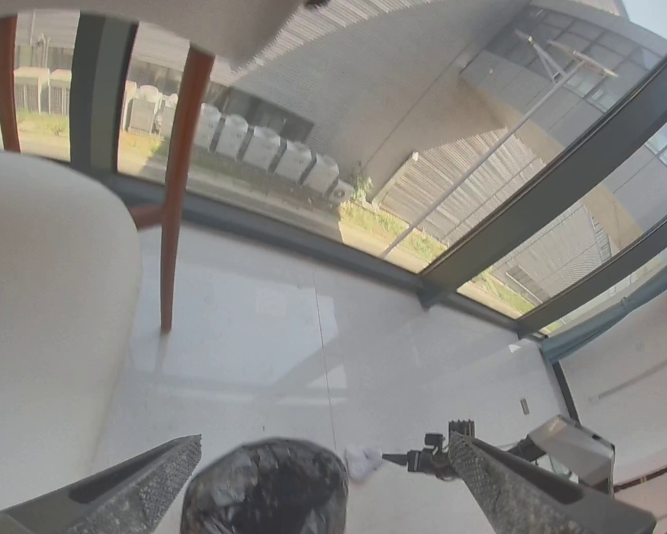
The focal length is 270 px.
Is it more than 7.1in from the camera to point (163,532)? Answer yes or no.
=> yes
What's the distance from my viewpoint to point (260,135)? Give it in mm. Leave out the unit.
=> 723
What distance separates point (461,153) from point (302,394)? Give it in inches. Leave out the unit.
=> 37.0
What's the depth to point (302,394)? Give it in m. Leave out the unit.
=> 0.710
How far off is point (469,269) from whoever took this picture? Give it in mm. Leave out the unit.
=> 1131
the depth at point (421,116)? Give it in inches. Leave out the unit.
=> 29.4
